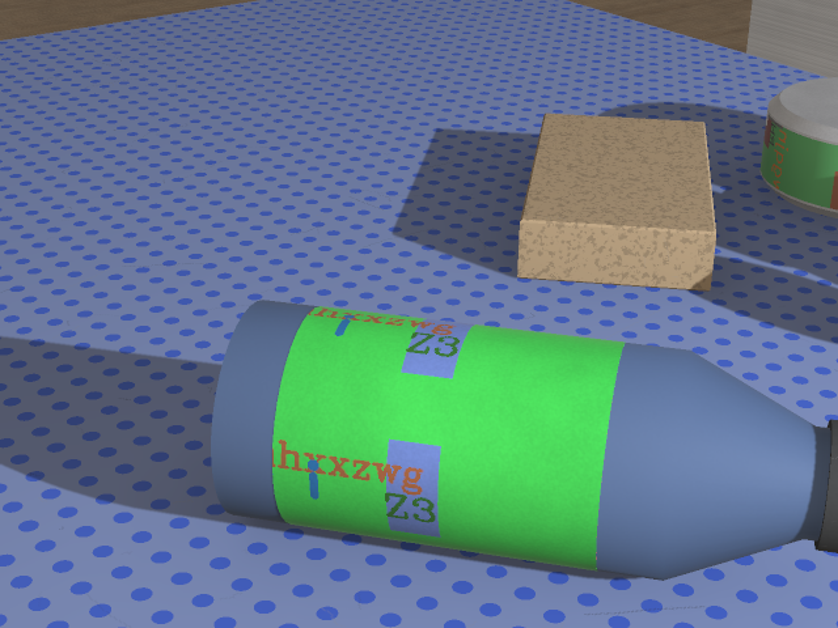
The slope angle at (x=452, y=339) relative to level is 4 deg.
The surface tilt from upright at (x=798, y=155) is 0 deg.
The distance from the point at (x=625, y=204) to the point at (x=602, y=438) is 8 inches.
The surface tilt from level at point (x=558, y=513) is 90 deg.
